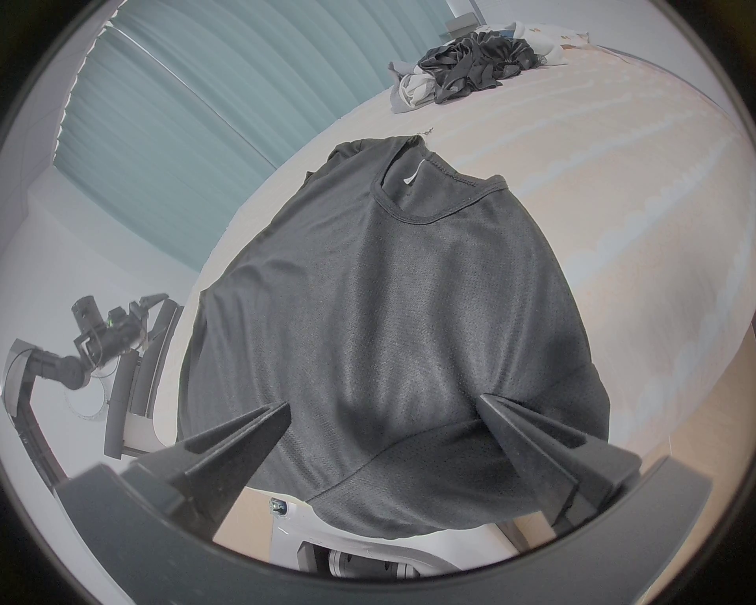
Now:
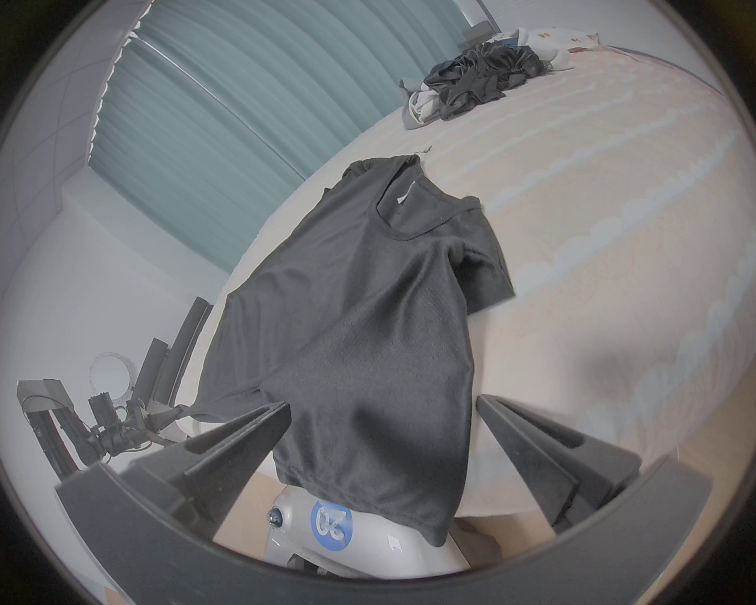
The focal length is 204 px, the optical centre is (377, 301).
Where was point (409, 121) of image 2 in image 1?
[398, 104]
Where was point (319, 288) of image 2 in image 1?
[318, 280]
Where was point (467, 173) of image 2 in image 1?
[483, 156]
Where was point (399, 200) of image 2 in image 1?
[407, 180]
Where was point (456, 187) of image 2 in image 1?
[472, 169]
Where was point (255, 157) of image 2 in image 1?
[226, 146]
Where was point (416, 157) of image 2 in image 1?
[419, 138]
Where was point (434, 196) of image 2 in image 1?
[449, 177]
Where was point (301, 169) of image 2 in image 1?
[273, 158]
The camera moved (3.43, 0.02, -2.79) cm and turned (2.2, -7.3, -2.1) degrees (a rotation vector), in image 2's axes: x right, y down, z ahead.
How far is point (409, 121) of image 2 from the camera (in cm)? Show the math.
Match in image 1: (398, 104)
Lens distortion: too large to triangulate
Depth by eye ≈ 37.3 cm
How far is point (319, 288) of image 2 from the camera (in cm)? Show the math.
Match in image 1: (318, 280)
Lens distortion: small
Without the rotation = (318, 280) rotated by (-2.2, 7.3, 2.1) degrees = (346, 287)
Parallax in x = 346 - 319 = 27 px
Pixels from centre = 346 - 377 = -31 px
Depth = (focal length * move right - pixels from centre * move ahead) / parallax = (204 * 3.43 - (-31) * (-2.79)) / 27 = (699.72 - 86.49) / 27 = 613.23 / 27 = 22.7 cm
